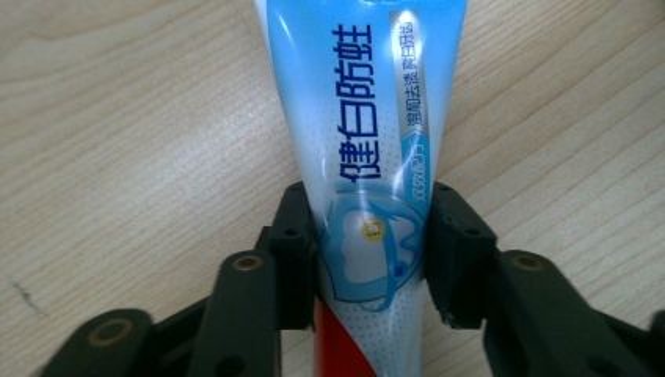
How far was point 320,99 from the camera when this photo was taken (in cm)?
7.5

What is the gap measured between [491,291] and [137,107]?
0.382ft

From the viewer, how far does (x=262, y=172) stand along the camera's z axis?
0.373ft

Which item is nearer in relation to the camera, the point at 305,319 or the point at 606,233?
the point at 305,319

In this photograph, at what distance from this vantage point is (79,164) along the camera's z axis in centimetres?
11.5

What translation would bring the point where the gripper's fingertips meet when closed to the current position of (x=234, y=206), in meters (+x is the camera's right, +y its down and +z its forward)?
(-0.043, -0.001, 0.002)

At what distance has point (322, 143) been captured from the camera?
2.99 inches

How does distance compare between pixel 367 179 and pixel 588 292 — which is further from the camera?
pixel 588 292

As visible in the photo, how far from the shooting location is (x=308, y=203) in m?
0.084

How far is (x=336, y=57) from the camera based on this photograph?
73 mm

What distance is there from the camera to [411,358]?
0.081 m

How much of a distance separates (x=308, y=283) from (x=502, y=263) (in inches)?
1.59

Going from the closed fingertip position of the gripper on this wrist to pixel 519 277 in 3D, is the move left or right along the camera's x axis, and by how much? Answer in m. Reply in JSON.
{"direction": "right", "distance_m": 0.026}

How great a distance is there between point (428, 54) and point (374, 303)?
0.056 meters

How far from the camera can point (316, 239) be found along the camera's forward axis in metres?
0.080

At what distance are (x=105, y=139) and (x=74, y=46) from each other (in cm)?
3.1

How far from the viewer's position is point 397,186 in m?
0.076

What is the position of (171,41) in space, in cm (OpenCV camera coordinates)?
(-5.2, -4.7, 10.8)

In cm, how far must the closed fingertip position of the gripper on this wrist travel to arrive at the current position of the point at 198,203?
5.5

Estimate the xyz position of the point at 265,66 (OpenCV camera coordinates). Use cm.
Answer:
(-2.1, -3.9, 10.9)

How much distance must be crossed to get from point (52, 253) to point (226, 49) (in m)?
0.095

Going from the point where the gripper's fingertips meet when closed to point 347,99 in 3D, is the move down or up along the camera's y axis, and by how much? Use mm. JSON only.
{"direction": "up", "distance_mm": 27}

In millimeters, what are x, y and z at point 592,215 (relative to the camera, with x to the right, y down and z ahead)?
(87, 9, 113)

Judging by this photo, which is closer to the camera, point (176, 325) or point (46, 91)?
point (176, 325)
